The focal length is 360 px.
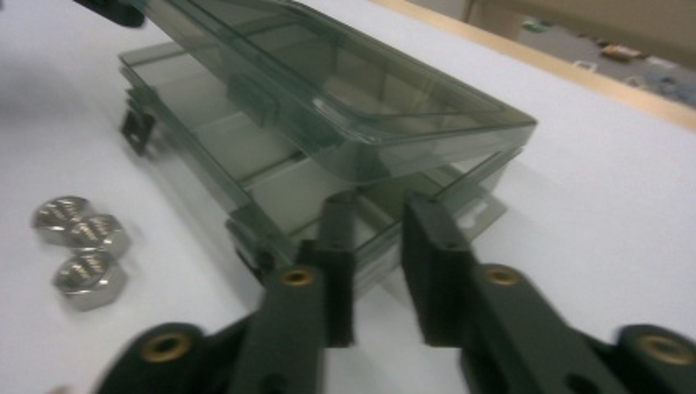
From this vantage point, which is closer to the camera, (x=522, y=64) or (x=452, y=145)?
(x=452, y=145)

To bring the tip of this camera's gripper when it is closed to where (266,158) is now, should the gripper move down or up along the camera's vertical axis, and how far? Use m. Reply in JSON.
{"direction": "up", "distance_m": 0.030}

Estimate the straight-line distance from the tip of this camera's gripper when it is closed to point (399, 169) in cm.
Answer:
1.9

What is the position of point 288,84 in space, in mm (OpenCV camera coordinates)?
(-20, -39, 123)

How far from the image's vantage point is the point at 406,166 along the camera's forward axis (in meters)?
0.116

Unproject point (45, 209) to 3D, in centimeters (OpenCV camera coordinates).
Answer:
(-13.7, 0.5, 16.0)

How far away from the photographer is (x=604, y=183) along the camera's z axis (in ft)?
0.715

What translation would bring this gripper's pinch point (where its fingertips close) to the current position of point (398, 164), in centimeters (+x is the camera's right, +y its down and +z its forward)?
(0.7, -1.9, -0.2)

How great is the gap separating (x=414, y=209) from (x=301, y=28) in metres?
0.202

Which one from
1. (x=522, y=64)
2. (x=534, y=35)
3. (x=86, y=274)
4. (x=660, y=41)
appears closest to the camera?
(x=86, y=274)

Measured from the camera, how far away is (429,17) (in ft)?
1.515

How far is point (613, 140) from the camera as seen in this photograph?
0.822 feet

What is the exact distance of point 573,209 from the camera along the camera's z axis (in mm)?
200

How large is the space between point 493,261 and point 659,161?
162 millimetres

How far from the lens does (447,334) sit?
0.078 meters

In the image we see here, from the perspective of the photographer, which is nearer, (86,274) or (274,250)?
(274,250)

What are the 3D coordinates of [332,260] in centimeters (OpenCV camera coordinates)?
(-0.3, 1.3, 7.6)

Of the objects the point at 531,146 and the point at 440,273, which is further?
the point at 531,146

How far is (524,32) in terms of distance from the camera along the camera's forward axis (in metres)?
2.081

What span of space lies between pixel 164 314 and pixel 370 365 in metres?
0.084

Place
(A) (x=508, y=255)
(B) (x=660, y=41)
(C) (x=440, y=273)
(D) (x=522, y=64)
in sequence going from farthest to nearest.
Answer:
1. (B) (x=660, y=41)
2. (D) (x=522, y=64)
3. (A) (x=508, y=255)
4. (C) (x=440, y=273)

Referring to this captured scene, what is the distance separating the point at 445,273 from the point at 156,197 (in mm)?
165

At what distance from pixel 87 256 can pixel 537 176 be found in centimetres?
23.8

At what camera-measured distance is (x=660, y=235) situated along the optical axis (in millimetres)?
190

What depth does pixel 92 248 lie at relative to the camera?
0.492 feet

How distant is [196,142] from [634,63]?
243.1cm

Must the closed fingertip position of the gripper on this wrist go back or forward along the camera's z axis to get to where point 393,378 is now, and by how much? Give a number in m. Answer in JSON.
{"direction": "forward", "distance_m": 0.019}
